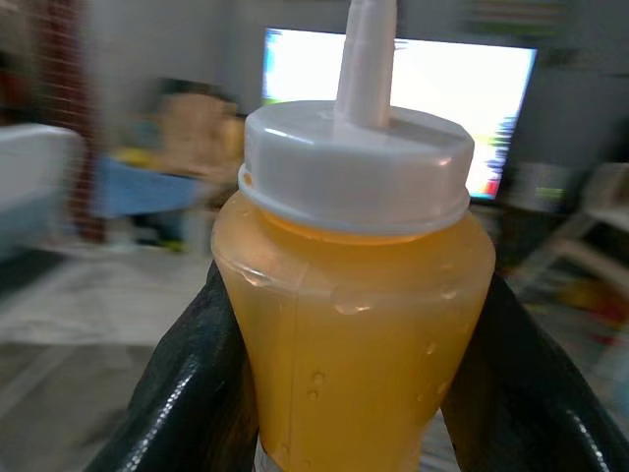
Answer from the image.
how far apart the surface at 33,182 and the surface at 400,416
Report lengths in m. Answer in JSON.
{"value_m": 1.056}
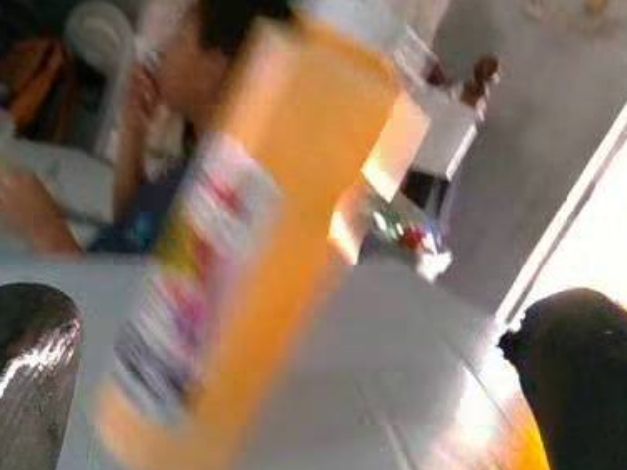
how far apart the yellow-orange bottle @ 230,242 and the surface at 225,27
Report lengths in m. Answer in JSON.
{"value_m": 0.716}
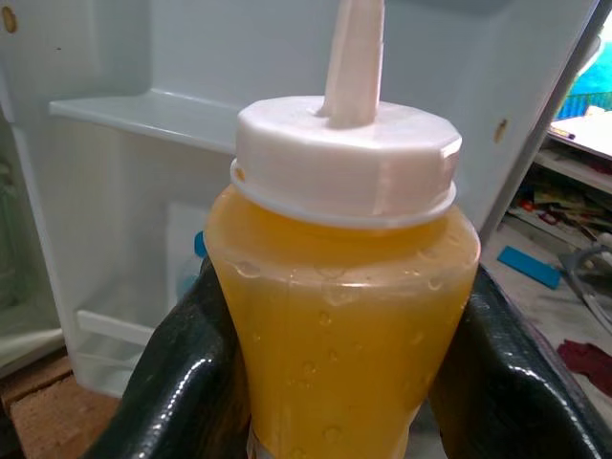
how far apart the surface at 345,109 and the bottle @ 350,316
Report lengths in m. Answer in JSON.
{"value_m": 0.032}
